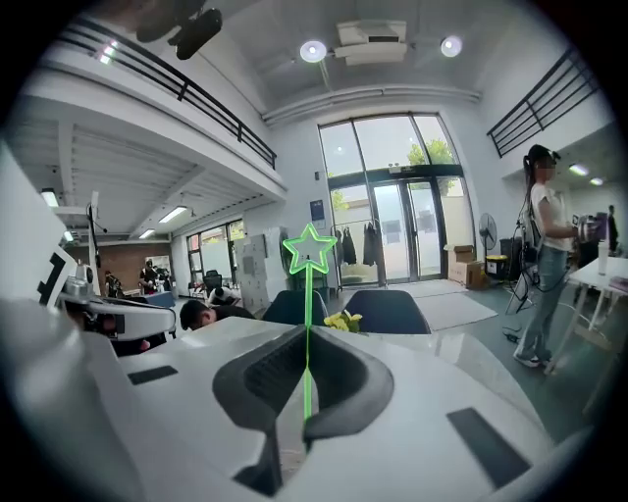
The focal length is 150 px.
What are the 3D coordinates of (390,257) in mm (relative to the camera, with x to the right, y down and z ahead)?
(1752, 69, 3095)

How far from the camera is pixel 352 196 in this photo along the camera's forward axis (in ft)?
10.443

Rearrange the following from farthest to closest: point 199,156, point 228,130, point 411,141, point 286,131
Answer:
point 286,131 → point 411,141 → point 228,130 → point 199,156

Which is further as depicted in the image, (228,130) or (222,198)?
(222,198)

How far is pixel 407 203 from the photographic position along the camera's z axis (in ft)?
9.538

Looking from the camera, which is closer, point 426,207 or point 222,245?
point 426,207

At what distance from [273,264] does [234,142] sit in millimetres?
2310

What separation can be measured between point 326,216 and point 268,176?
142.9 centimetres

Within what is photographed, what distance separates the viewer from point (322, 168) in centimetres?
307.6

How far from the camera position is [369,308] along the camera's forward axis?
0.639 meters

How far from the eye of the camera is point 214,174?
6.727ft

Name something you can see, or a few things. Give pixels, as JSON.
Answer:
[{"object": "star", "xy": [311, 250]}]

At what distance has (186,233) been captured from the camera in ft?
15.065

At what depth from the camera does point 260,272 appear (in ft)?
10.485

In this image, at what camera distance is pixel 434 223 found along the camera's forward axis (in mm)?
2769

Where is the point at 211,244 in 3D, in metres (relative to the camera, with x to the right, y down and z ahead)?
(-3.358, -0.326, 4.410)

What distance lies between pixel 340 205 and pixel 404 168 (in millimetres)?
1747

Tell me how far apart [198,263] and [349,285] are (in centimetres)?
520.8
